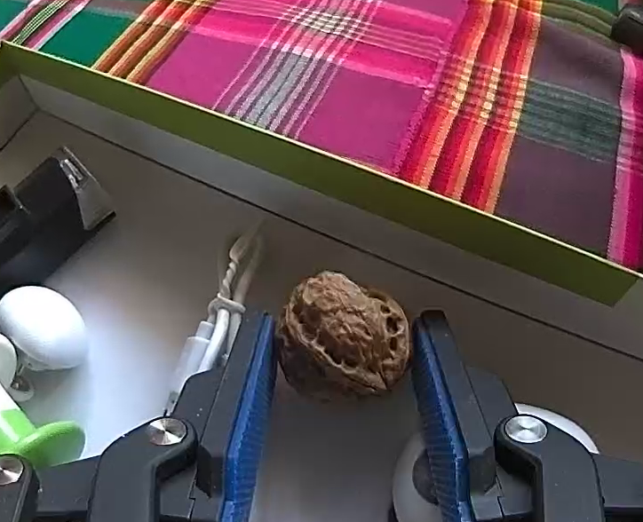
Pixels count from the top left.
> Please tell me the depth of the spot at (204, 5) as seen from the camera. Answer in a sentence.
The z-distance from the camera to the spot at (204, 5) is 8.2 in.
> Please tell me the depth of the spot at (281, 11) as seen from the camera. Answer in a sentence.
The z-distance from the camera to the spot at (281, 11) is 7.9 in.
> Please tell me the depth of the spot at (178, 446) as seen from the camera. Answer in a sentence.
The z-distance from the camera to the spot at (178, 446) is 3.2 in.
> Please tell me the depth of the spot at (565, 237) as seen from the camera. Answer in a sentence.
The z-distance from the camera to the spot at (565, 237) is 5.8 in.
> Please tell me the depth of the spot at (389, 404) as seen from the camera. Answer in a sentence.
The z-distance from the camera to the spot at (389, 404) is 5.0 in.
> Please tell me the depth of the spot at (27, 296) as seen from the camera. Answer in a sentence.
The z-distance from the camera to the spot at (27, 296) is 4.8 in.
